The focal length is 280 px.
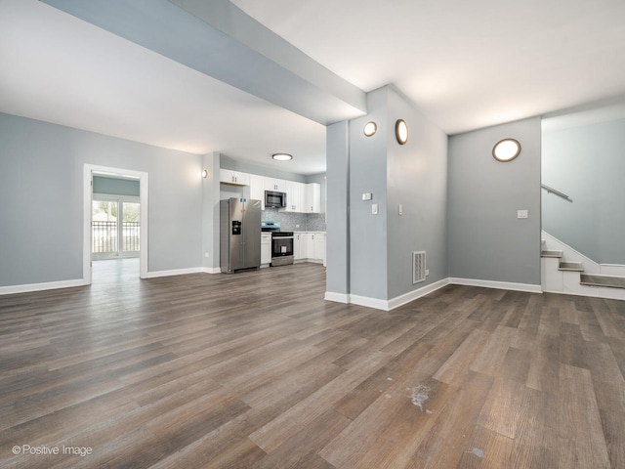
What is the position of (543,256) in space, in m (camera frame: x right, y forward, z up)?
(3.46, 4.17, -0.33)

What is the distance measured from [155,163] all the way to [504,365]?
621cm

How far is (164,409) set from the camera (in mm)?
1413

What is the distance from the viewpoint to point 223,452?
44.5 inches

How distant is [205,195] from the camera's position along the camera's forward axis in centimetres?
625

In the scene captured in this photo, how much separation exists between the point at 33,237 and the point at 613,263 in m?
8.96

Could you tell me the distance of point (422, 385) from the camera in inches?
65.0

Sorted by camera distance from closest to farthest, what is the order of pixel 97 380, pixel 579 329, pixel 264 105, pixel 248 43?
pixel 97 380
pixel 248 43
pixel 579 329
pixel 264 105

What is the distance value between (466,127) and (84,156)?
6.41 meters

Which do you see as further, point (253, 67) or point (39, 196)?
point (39, 196)

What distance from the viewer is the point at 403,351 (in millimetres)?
2121

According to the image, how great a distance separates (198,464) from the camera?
1.07m

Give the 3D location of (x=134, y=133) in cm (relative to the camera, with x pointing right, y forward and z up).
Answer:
(-310, 484, 176)

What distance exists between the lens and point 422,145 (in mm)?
4020

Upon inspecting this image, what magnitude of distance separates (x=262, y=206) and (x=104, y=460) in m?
6.49

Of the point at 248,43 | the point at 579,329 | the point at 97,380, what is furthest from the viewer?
the point at 579,329

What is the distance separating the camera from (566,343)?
2.26 meters

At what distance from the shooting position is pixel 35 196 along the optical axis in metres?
4.27

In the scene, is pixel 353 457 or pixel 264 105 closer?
pixel 353 457

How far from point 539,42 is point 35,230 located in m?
6.73

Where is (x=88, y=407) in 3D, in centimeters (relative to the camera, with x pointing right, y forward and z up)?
(-116, 144, -90)

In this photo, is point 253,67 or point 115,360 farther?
point 253,67

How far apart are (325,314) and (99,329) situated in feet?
7.16
